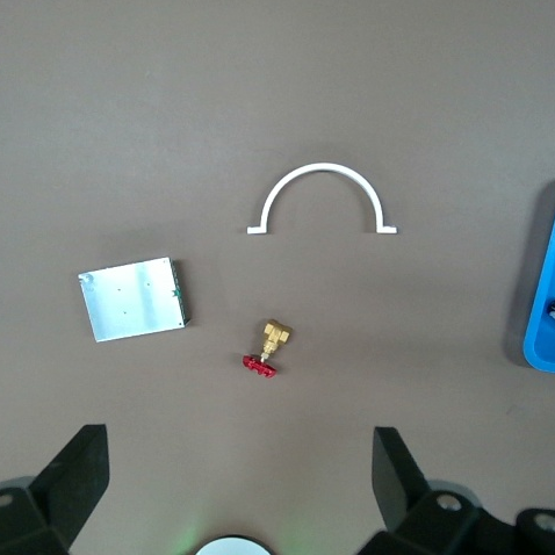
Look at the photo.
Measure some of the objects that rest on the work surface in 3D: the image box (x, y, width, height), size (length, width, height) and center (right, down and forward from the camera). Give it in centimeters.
- white plastic arch: [247, 163, 150, 72], [19.3, 9.2, 2.6], [5.8, -10.4, 60.4] cm
- brass valve: [260, 319, 33, 43], [5.3, 3.4, 2.3], [-0.2, 8.9, 63.9] cm

